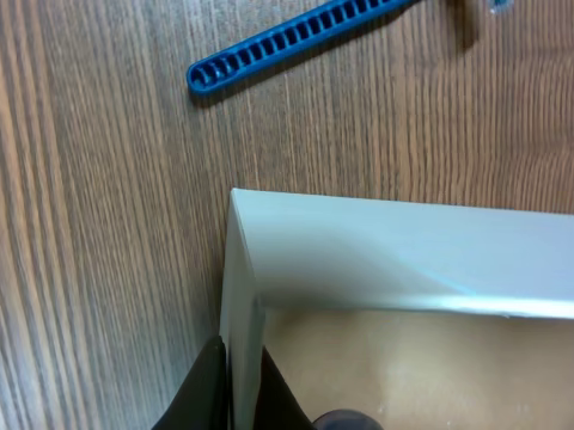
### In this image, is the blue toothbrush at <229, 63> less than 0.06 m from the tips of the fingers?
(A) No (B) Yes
A

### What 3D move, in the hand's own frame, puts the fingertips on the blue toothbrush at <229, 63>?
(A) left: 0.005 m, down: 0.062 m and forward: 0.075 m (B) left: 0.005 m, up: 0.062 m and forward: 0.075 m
B

